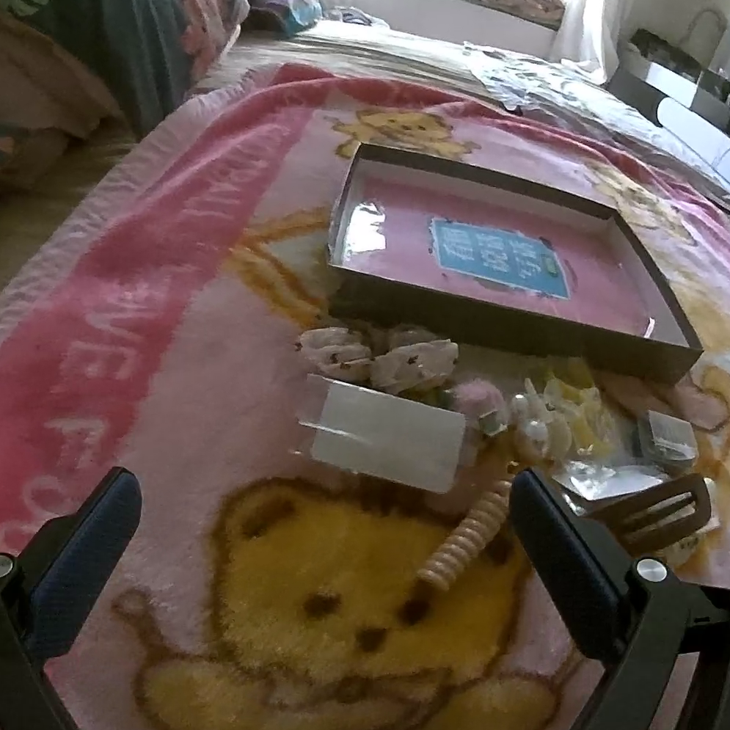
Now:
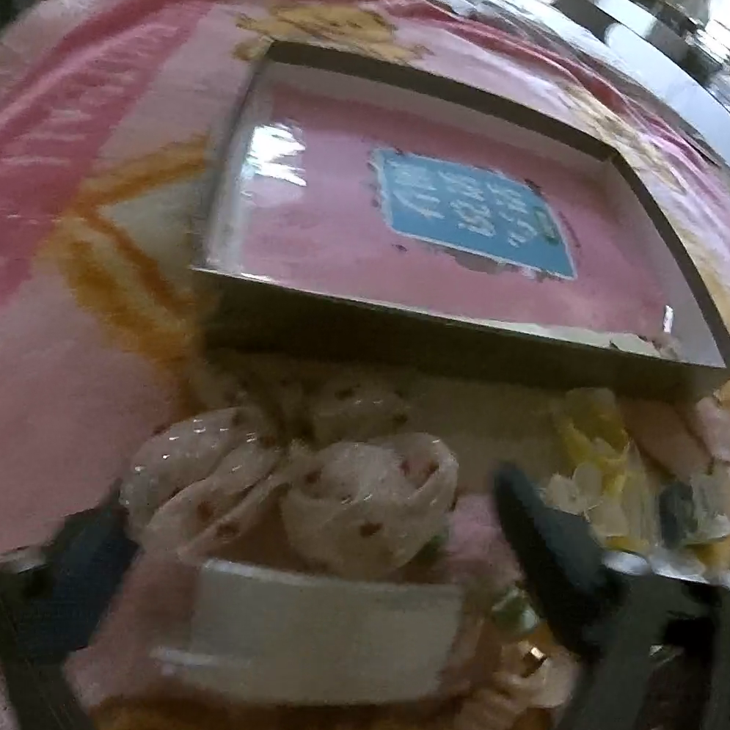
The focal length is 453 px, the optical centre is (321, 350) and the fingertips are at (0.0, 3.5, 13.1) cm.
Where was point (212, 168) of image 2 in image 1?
[328, 227]
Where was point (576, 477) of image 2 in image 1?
[545, 389]
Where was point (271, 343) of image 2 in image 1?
[366, 313]
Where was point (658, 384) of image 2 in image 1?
[624, 357]
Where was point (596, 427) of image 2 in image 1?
[569, 377]
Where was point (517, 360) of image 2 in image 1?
[509, 328]
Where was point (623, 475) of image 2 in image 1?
[585, 400]
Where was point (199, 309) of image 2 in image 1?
[327, 293]
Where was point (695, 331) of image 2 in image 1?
[669, 333]
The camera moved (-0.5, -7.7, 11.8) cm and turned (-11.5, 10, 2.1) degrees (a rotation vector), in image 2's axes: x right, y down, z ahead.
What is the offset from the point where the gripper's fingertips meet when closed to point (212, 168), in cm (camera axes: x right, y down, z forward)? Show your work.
In image 1: (328, 227)
Lens distortion: too large to triangulate
Estimated depth ≈ 15.9 cm
Right of the camera ≈ -4.2 cm
Down from the camera ≈ -6.9 cm
From the fingertips = (right, down, depth) - fingertips = (-4.2, -6.9, 15.9) - (0.0, 3.5, 13.1) = (-4.2, -10.4, 2.8) cm
Between the fingers? no
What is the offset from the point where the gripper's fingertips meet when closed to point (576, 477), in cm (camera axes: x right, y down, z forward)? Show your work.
In image 1: (545, 389)
Lens distortion: too large to triangulate
Estimated depth ≈ 14.1 cm
Right of the camera ≈ 9.2 cm
Down from the camera ≈ 4.6 cm
From the fingertips = (right, down, depth) - fingertips = (9.2, 4.6, 14.1) - (0.0, 3.5, 13.1) = (9.2, 1.1, 1.0) cm
Between the fingers? no
